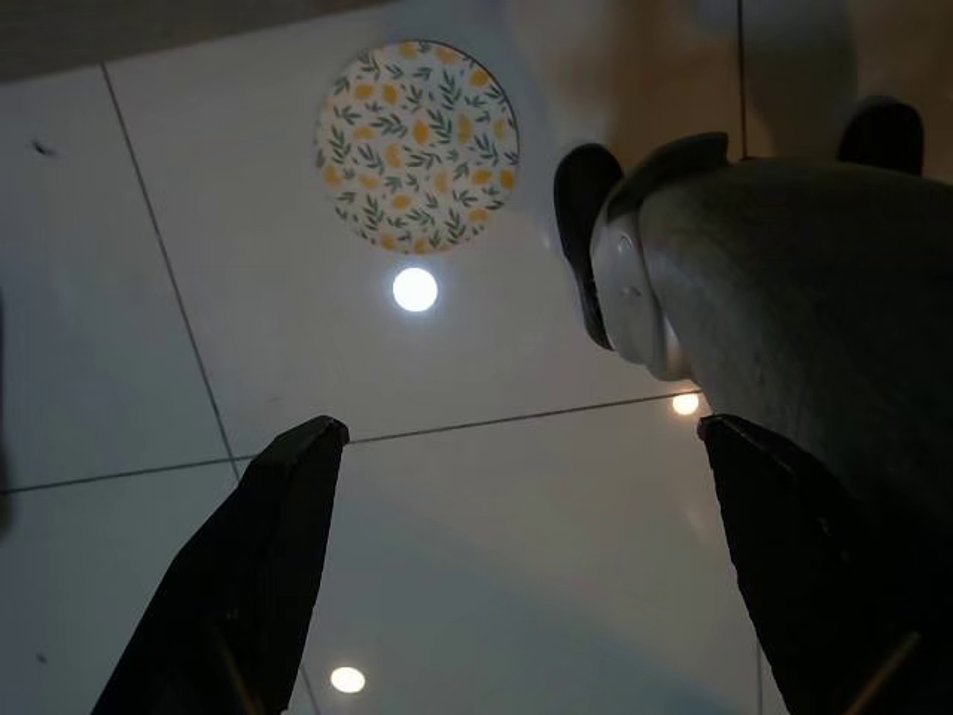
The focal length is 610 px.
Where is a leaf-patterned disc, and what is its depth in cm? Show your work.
Position in the image: (419, 145)
Edge pixels: (376, 48), (460, 243)
Size in pixels = √((460 - 376)² + (243 - 48)²) = 212 px
Actual size ≈ 19.6 cm
Distance from the camera = focal length · actual size / size in pixels = 610 · 19.6 / 212 = 56.4 cm
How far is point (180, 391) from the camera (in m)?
0.666
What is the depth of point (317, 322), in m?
0.641
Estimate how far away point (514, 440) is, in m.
0.680
